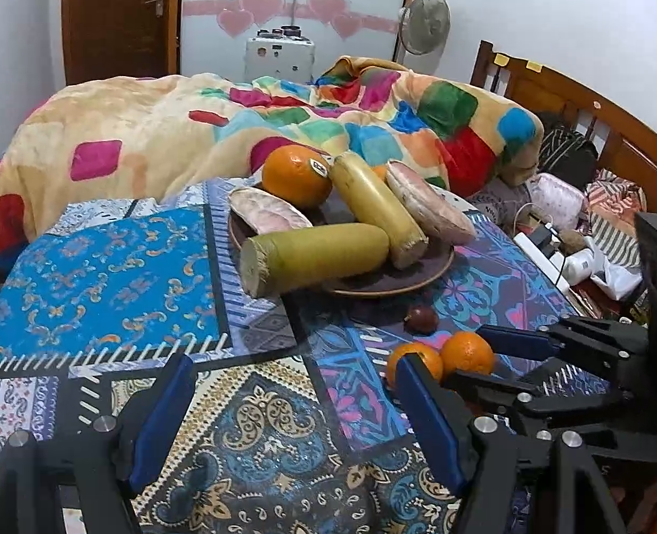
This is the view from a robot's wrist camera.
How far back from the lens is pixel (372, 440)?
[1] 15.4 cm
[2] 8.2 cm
[1]
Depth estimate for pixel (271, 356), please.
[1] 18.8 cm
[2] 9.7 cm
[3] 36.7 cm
[1]
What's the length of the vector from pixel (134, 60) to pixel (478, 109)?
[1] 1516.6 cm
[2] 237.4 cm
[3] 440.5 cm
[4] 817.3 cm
[2]
